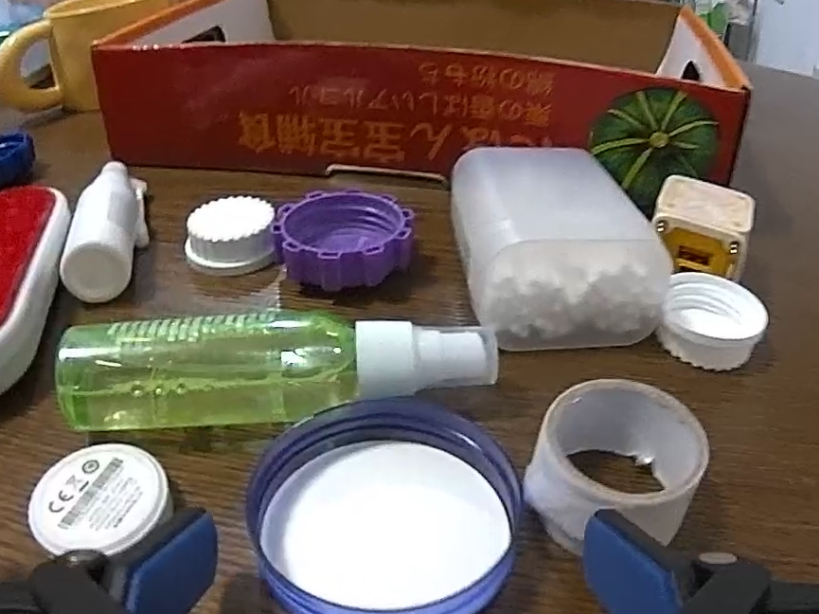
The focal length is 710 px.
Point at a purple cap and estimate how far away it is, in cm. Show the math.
Pixel: (342, 248)
Edges: (275, 241), (413, 241)
Apparent size = 413 − 275 = 138 px
Actual size ≈ 5.0 cm
Distance = focal length × actual size ÷ apparent size = 710 × 5.0 ÷ 138 = 25.7 cm
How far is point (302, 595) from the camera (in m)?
0.15
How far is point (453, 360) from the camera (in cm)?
20.1
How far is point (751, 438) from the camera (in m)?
0.20
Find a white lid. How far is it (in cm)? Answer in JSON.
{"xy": [105, 496], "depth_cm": 17.2}
